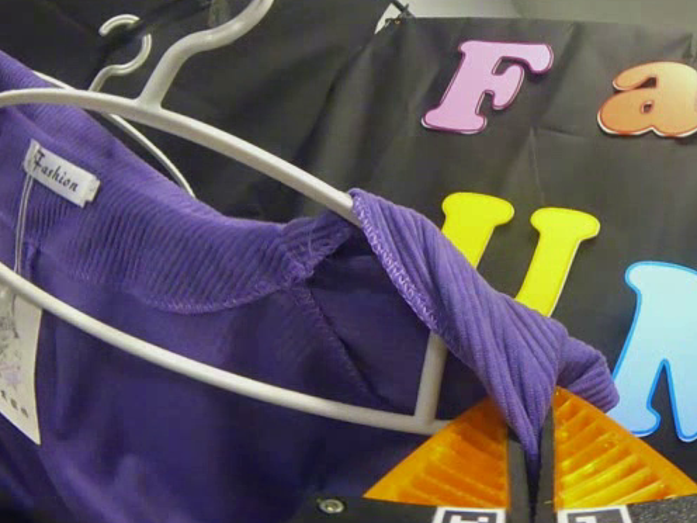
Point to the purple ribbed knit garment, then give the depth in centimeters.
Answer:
(191, 325), 18.0 centimeters

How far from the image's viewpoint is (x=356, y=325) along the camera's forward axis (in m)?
0.168

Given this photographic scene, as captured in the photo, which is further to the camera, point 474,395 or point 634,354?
point 634,354

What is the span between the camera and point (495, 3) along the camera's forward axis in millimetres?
2347

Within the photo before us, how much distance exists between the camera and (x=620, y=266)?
24.56 inches

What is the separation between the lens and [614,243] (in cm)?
64.4

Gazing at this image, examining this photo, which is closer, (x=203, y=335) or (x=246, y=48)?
(x=203, y=335)

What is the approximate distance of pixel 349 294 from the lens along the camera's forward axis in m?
0.167

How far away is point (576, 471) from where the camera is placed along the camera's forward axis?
87 millimetres

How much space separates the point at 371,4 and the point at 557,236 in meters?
1.153

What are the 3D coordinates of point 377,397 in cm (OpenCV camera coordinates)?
(0.7, 5.9, 16.9)

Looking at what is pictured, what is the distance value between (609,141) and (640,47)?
319 mm

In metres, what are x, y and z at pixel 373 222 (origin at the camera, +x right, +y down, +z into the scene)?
(0.007, -0.013, 0.132)

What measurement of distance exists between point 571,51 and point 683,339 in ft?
2.600

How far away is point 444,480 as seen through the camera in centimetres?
9.5

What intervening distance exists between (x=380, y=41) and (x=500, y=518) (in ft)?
4.491

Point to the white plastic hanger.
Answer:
[191,130]

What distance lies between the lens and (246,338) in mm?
180

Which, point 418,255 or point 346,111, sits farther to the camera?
point 346,111
